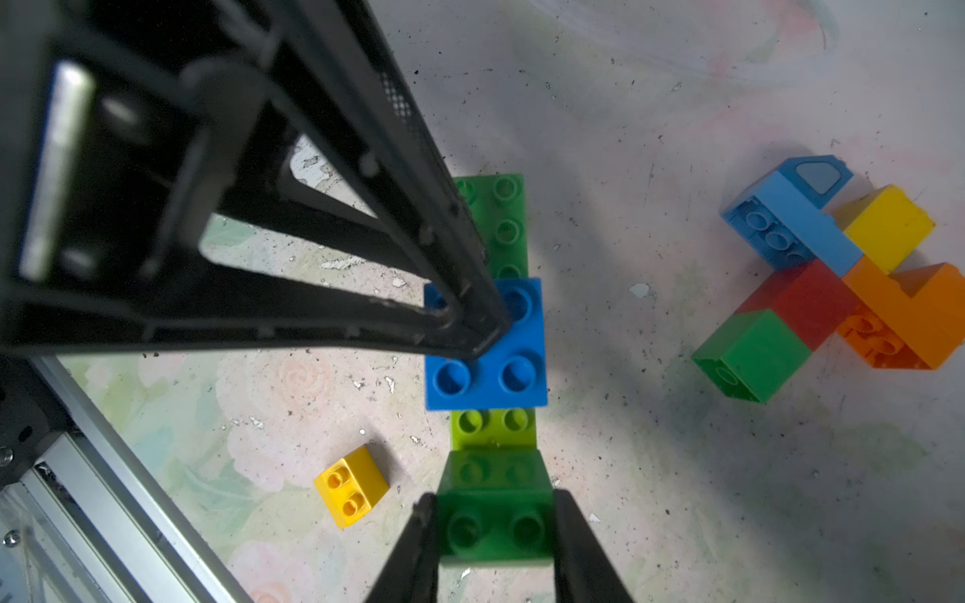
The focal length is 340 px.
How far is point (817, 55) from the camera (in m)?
0.24
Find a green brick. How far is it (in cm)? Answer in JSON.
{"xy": [752, 355], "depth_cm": 18.6}
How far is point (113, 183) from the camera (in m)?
0.05
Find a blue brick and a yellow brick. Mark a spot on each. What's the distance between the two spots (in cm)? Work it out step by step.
Blue brick: at (772, 214), depth ≈ 20.2 cm
Yellow brick: at (350, 484), depth ≈ 19.6 cm
Offset in the image plane ≈ 28.9 cm
Depth offset = 20.2 - 19.6 = 0.6 cm
Total distance = √(offset in the image plane² + depth offset²) = √(28.9² + 0.6²) = 28.9 cm
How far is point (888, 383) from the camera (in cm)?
21.2
